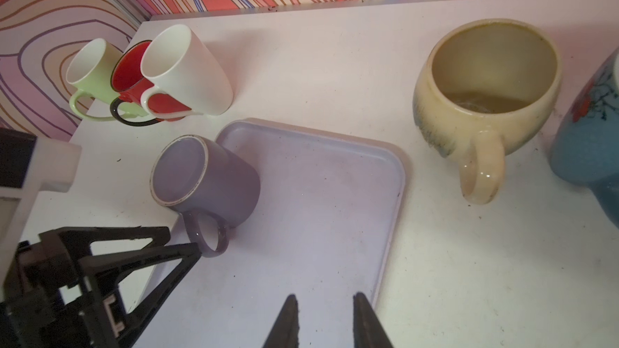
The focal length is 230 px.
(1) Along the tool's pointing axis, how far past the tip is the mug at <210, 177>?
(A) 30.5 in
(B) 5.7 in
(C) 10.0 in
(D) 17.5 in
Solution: B
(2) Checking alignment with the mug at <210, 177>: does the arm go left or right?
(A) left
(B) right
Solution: A
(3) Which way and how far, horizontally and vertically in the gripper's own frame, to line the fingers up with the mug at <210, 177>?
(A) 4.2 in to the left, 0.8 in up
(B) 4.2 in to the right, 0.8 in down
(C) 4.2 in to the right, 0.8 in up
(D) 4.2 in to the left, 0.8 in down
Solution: D
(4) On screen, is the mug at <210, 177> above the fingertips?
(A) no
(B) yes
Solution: B
